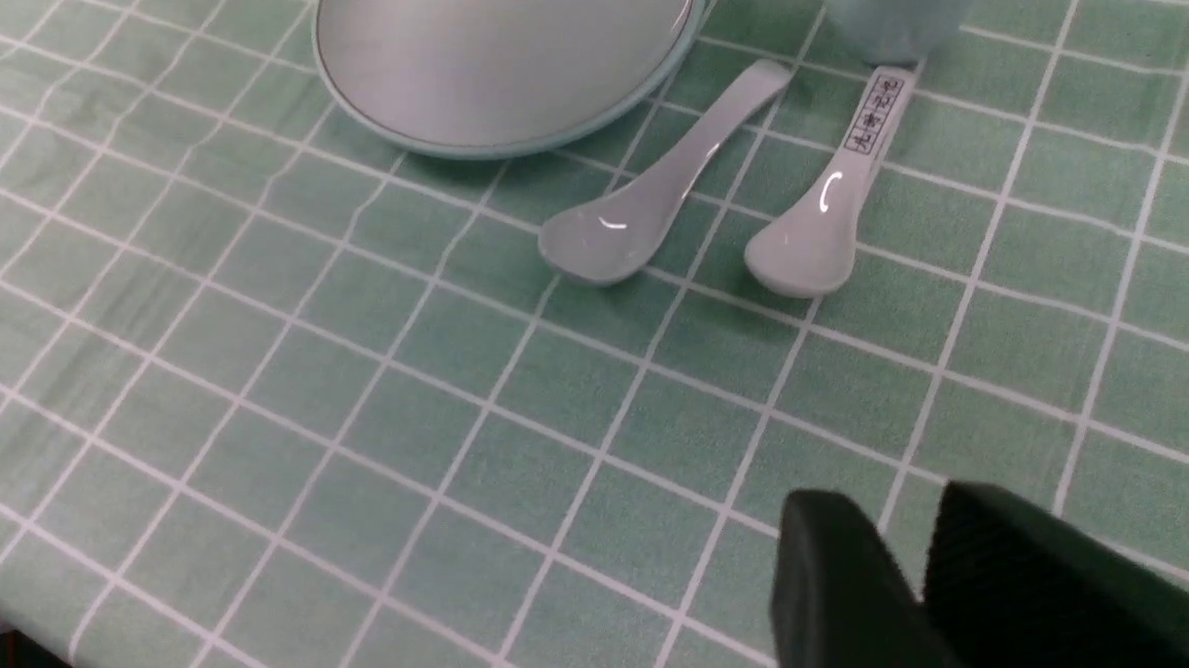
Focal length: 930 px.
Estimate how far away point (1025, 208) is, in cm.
36.1
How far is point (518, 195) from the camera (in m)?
0.40
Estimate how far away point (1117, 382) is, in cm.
32.4
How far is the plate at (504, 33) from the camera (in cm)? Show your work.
Physical size ~ 17.4 cm
Edges: (315, 42), (692, 42)
Size in the image = 692 - 315 = 377 px
Distance = focal length * physical size / size in the image = 930 * 17.4 / 377 = 42.9 cm
